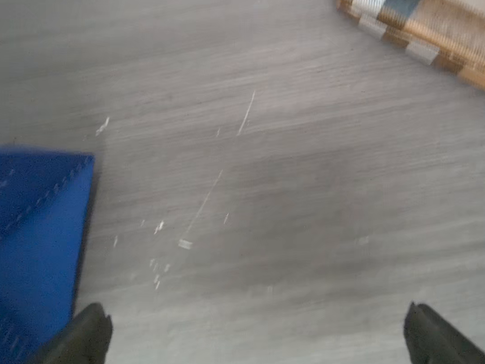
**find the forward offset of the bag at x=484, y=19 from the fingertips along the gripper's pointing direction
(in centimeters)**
about 11.1 centimeters

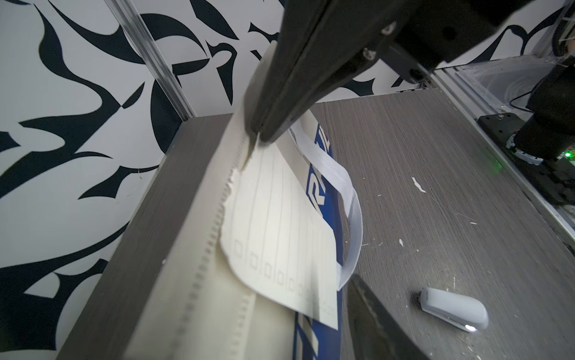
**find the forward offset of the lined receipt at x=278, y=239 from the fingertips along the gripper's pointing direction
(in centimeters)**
about 0.8 centimeters

